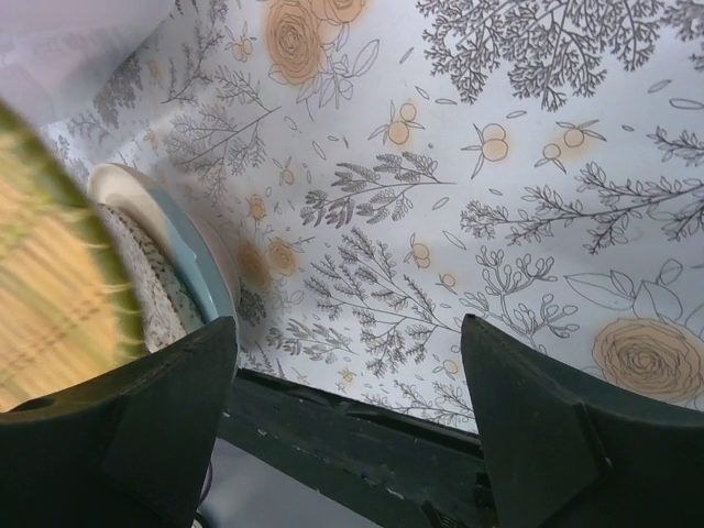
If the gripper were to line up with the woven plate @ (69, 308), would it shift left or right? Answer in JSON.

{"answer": "left"}

